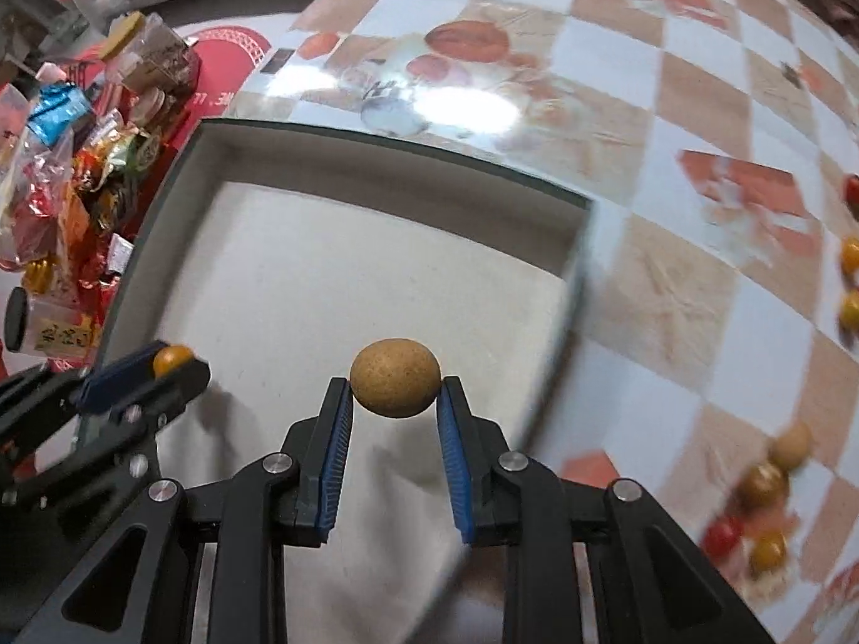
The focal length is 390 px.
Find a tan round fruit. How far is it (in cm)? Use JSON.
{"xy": [393, 375], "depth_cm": 10.8}
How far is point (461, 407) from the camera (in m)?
0.100
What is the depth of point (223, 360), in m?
0.182
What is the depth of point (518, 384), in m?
0.146
